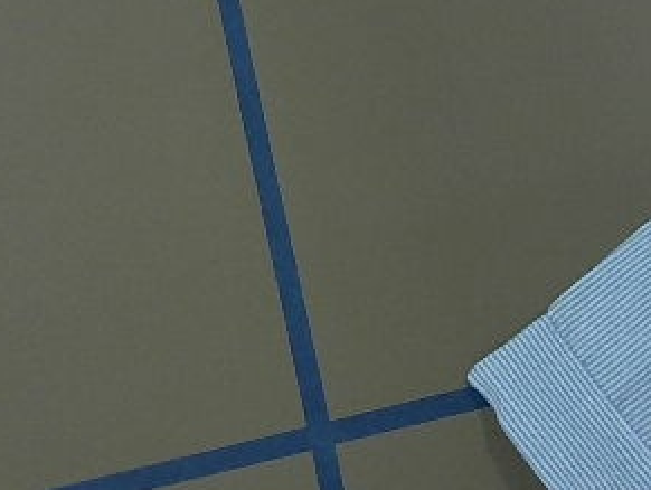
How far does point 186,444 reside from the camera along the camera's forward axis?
17.76 inches

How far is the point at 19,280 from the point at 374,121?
0.566ft

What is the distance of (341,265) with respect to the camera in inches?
18.02

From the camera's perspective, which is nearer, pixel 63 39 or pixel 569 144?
pixel 569 144

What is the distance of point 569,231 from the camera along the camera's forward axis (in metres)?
0.449

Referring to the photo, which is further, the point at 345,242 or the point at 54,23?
the point at 54,23

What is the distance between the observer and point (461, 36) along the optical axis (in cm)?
47.1

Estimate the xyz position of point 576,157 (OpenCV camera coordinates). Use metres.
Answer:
(0.111, -0.039, 0.454)

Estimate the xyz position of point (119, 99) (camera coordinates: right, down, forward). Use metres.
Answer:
(-0.094, -0.067, 0.485)

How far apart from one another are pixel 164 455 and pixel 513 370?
15.1 centimetres

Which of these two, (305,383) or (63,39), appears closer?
(305,383)

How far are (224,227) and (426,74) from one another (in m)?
0.114

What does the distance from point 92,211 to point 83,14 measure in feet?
0.315

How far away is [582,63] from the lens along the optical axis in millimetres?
461

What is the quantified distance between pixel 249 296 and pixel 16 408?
0.110m

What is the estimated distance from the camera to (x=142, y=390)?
1.502ft

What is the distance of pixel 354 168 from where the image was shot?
0.465m

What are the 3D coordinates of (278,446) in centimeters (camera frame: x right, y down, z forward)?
(-1.9, 8.4, 44.6)

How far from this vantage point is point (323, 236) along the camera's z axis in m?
0.461

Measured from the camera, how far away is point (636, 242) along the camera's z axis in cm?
44.4

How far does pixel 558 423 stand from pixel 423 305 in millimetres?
75
